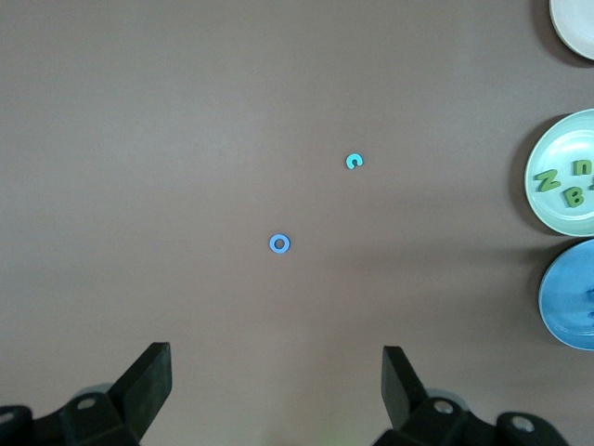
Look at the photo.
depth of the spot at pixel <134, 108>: 0.58m.
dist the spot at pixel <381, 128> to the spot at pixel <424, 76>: 0.10m.
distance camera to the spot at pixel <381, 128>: 0.58m.
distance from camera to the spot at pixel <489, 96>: 0.56m.
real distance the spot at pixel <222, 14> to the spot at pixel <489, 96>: 0.44m.
